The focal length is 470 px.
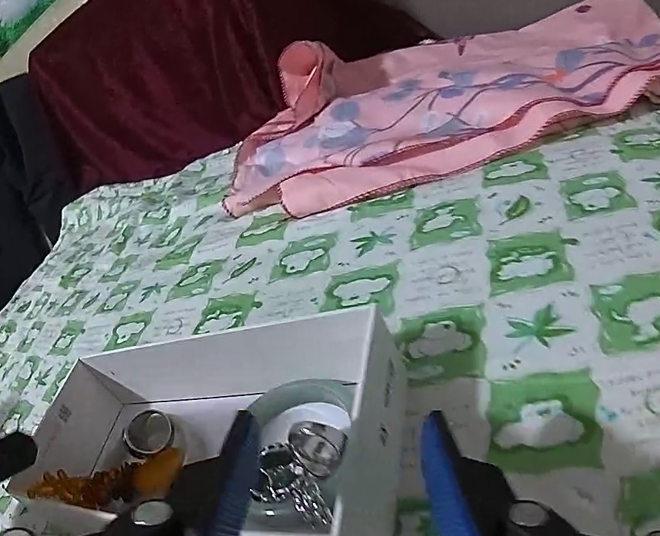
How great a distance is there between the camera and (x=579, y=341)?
0.176 metres

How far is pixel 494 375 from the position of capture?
0.183 metres

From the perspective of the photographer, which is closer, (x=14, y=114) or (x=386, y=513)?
(x=386, y=513)

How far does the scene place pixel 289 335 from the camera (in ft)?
0.648

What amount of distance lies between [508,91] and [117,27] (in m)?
0.493

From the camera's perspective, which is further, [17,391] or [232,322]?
[17,391]

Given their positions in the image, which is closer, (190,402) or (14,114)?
(190,402)

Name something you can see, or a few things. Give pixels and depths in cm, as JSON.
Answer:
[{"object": "green-and-white tablecloth", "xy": [612, 357], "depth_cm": 16.3}]

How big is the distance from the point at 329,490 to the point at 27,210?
0.910 m

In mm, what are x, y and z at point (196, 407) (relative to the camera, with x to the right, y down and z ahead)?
(-72, 74, 237)

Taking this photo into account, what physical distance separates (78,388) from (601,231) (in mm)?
303

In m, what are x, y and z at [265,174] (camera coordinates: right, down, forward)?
(-0.060, -0.088, 0.432)

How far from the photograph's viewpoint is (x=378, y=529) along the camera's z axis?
0.136 metres

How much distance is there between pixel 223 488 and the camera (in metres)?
0.084

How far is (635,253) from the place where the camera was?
0.651 ft

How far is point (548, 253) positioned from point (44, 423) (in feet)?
0.927

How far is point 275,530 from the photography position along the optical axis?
0.158m

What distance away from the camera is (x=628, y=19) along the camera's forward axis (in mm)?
445
